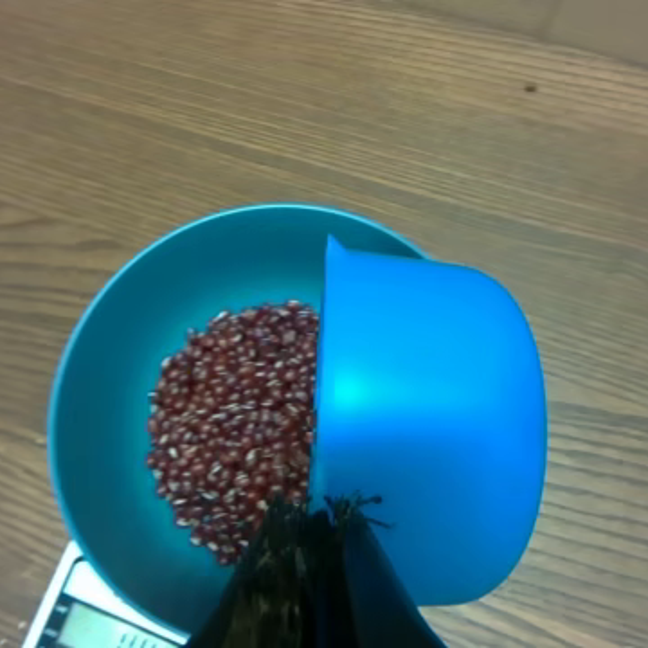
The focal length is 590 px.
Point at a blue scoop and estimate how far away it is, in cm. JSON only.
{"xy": [429, 398], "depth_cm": 10.4}
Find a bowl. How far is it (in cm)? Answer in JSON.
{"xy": [233, 261], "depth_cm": 26.4}
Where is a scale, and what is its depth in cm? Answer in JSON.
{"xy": [85, 620], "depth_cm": 26.0}
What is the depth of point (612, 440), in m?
0.312
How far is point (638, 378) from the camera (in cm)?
32.5
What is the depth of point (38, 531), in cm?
29.0
